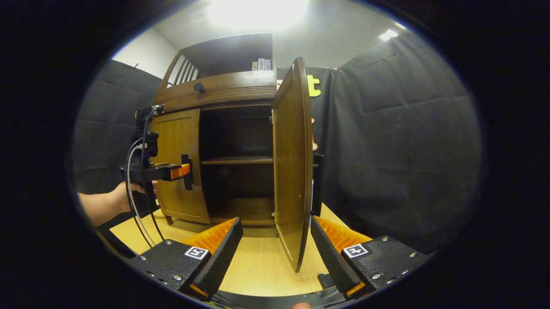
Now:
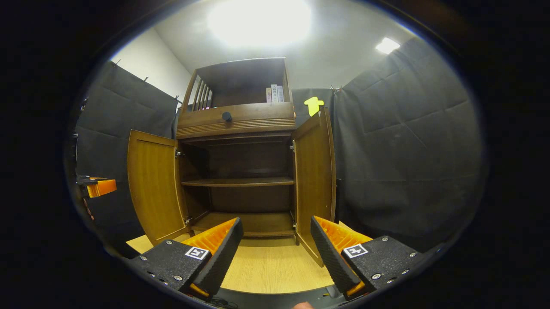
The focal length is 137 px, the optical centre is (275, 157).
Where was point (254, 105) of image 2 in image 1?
[230, 75]
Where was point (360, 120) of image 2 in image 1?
[358, 100]
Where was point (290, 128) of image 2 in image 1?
[269, 96]
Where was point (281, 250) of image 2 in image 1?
[259, 241]
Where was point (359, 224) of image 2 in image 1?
[353, 216]
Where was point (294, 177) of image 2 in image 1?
[273, 154]
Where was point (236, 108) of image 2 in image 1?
[211, 79]
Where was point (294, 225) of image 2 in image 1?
[273, 213]
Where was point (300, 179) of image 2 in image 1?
[278, 157]
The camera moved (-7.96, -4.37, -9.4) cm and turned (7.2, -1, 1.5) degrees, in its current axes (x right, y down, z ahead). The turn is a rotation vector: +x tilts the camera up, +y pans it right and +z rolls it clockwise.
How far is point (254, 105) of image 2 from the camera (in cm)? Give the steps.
Match in image 1: (230, 75)
Lens distortion: too large to triangulate
Depth by eye: about 57.8 cm
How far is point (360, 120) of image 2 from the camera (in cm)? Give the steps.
Match in image 1: (358, 100)
Lens distortion: too large to triangulate
Depth by eye: about 92.0 cm
